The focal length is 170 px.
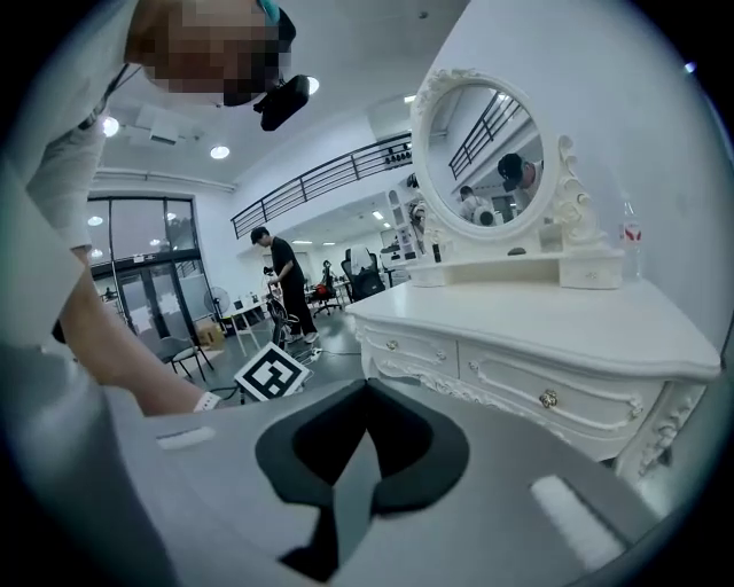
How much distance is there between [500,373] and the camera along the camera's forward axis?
0.27 m

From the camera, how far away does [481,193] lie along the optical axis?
0.55m

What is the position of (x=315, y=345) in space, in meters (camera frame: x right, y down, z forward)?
(-0.702, 0.769, 2.296)

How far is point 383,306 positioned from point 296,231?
5005 millimetres

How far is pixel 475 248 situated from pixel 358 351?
1.63 meters

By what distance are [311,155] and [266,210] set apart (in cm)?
206.6

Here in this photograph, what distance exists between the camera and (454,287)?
1.928 feet

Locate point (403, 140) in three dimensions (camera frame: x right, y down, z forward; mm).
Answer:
(895, -3680, 3437)

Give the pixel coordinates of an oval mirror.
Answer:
(482, 155)

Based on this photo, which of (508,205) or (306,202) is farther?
(306,202)

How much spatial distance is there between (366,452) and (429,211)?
4.215 ft

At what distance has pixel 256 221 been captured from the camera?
4.69 meters

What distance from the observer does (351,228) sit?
5.23 m

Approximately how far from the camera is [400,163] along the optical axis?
11.802 feet

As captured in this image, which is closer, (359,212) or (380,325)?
(380,325)

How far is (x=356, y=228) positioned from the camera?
523.3 cm

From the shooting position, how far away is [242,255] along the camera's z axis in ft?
16.87

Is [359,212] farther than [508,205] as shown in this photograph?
Yes
